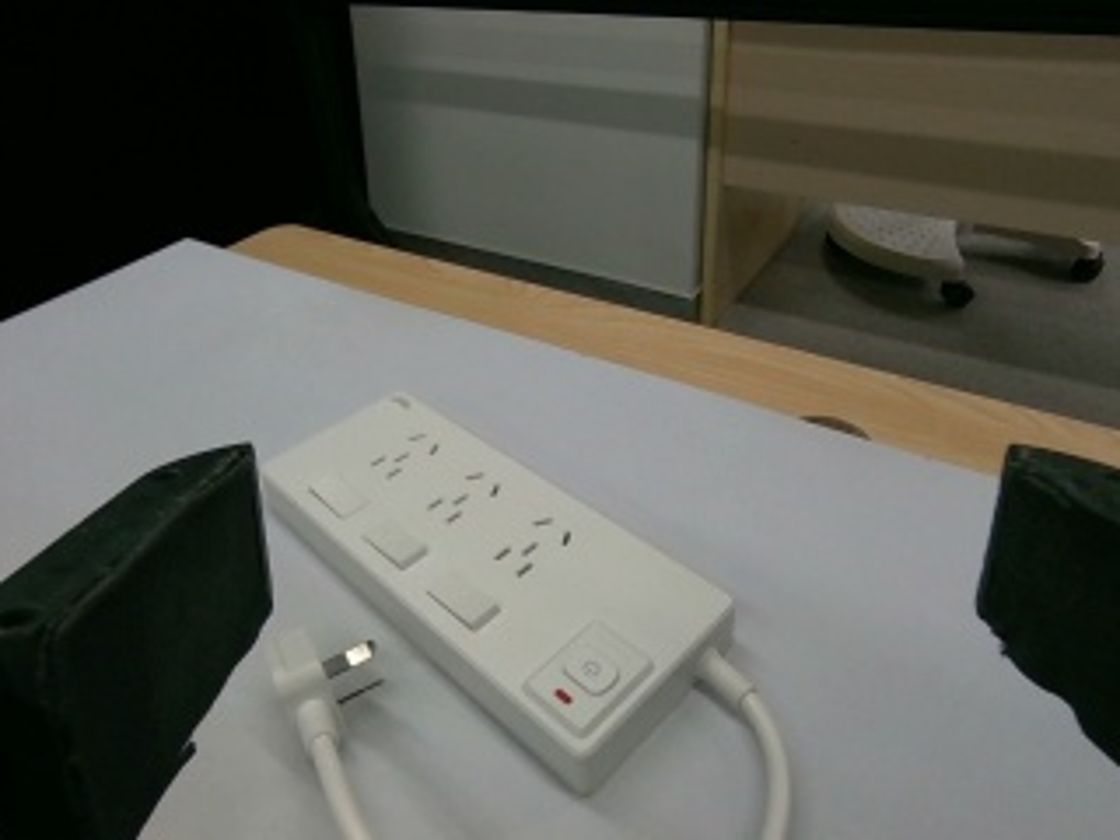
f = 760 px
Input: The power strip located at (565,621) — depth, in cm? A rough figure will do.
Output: 28 cm
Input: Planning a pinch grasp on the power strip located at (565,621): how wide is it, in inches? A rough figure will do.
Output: 3 in
